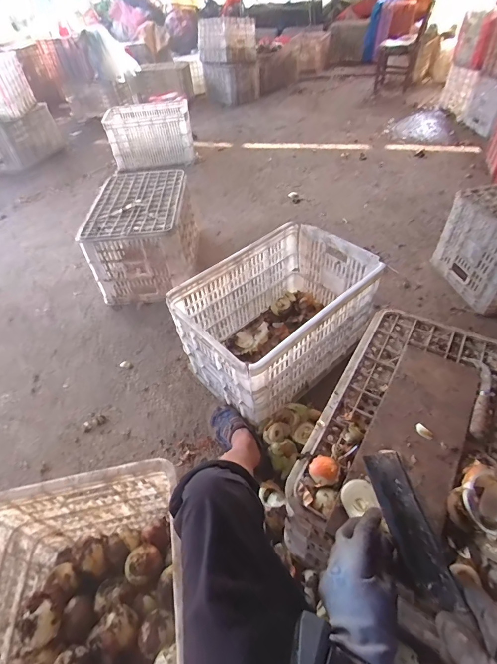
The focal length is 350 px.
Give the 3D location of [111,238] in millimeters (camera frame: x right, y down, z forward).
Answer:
(-445, -304, 1121)

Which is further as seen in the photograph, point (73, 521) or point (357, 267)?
point (357, 267)

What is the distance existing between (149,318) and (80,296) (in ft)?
0.93

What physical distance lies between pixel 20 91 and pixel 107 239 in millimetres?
1573

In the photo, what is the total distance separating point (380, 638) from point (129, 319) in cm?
103.1

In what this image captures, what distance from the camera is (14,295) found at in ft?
4.11

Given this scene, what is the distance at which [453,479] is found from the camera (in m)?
0.50

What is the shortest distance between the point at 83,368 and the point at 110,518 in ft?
1.61

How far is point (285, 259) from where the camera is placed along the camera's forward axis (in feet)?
3.66

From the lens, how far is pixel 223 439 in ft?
2.80

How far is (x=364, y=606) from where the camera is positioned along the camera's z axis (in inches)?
13.82

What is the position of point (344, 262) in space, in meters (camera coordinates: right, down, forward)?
(0.277, -0.202, 1.001)

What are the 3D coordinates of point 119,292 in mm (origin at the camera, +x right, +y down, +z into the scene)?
(-435, -133, 1161)

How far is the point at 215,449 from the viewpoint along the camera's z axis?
0.85m

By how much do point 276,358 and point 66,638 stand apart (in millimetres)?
608

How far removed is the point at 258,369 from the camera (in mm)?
713

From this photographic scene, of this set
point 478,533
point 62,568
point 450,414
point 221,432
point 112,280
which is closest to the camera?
point 478,533

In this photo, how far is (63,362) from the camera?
1.04m

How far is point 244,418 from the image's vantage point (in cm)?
89.4

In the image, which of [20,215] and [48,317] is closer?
[48,317]

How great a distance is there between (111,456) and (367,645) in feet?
2.28

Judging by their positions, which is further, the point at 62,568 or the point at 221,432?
the point at 221,432

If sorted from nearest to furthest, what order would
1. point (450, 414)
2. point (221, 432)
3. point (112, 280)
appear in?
point (450, 414)
point (221, 432)
point (112, 280)
